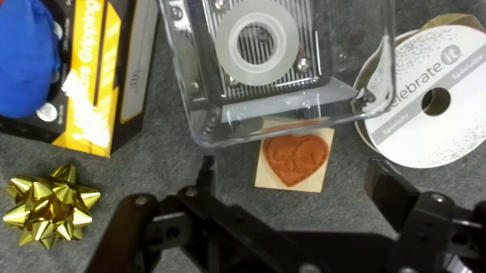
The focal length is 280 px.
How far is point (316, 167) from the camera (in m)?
0.201
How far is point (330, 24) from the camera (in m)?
0.197
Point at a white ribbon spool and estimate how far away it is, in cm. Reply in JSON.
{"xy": [422, 125], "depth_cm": 19.6}
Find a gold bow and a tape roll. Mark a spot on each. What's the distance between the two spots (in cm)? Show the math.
Gold bow: at (51, 209), depth ≈ 20.8 cm
Tape roll: at (256, 41), depth ≈ 18.5 cm
Offset across the image ≈ 19.2 cm
Depth offset = 20.8 - 18.5 = 2.3 cm
Distance = √(offset across the image² + depth offset²) = √(19.2² + 2.3²) = 19.3 cm
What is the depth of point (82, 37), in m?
0.141
